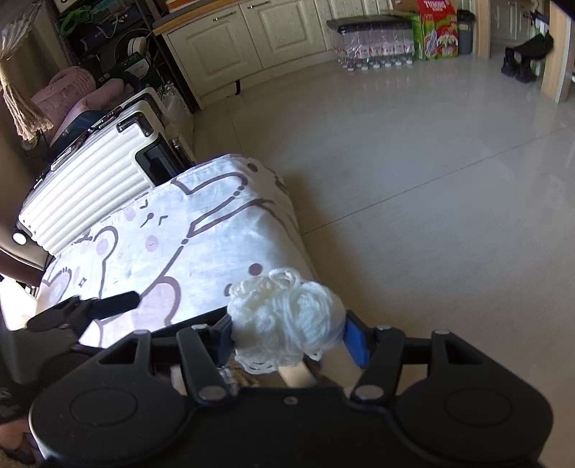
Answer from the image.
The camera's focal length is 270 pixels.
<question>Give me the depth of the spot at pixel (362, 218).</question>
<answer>Looks like 56.8 cm.</answer>
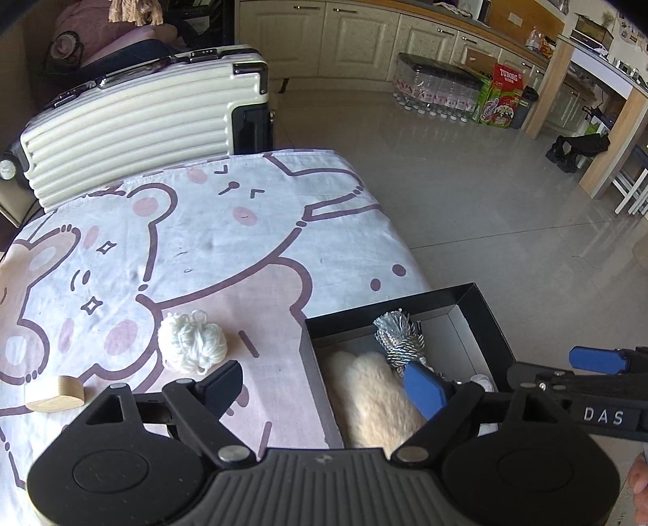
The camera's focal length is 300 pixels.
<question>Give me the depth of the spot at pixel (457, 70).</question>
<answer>Looks like 101.7 cm.</answer>
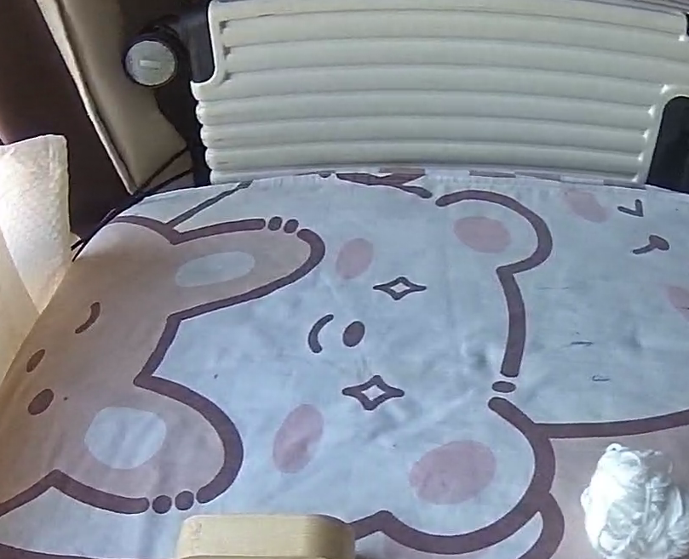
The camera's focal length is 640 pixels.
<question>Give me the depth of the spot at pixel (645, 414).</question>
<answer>Looks like 35.3 cm.</answer>
